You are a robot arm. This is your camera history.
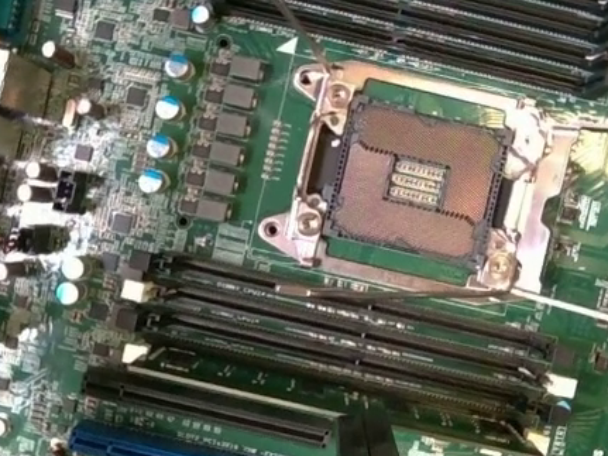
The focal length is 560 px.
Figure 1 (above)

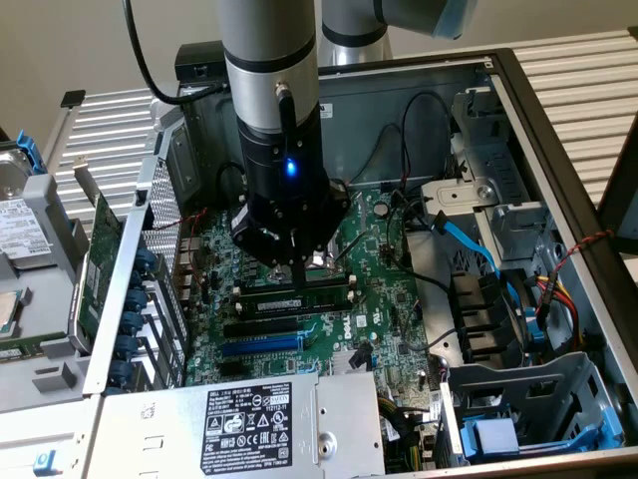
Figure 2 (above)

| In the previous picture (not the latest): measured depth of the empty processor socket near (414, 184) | 20.1 cm |
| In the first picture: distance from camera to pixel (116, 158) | 20.5 cm |
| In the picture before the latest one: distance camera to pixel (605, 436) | 20.2 cm |
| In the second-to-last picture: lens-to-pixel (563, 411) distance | 18.6 cm |
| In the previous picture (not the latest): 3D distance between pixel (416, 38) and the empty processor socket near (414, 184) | 5.2 cm |
